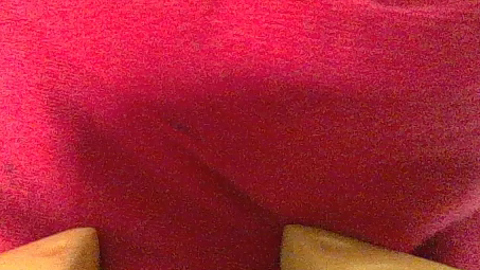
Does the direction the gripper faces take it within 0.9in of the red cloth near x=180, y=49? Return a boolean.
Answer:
False
